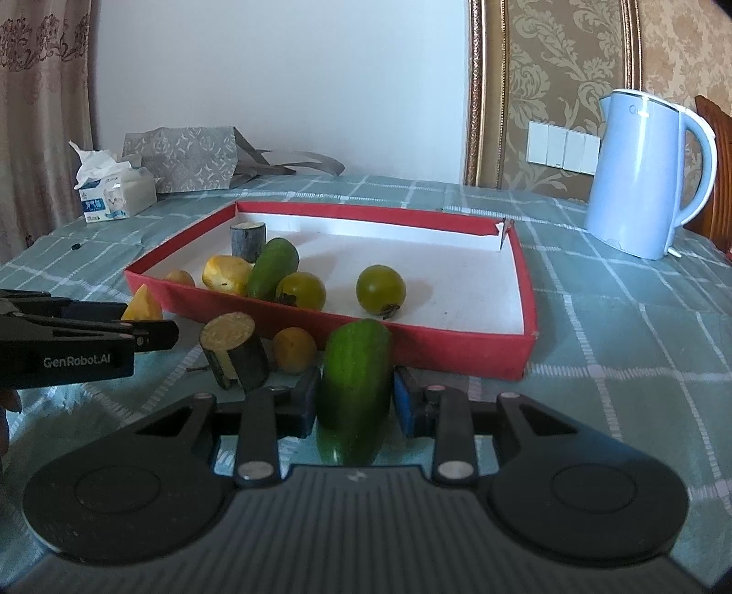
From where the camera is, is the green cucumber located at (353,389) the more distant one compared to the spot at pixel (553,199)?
no
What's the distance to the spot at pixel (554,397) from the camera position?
about 17.1cm
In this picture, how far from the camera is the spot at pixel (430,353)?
about 18.6cm
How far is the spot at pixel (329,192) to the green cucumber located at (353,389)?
about 45.9cm
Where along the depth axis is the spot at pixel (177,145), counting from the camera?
about 54.2cm
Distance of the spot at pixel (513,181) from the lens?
about 64.3cm
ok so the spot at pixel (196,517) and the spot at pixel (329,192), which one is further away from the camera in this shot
the spot at pixel (329,192)
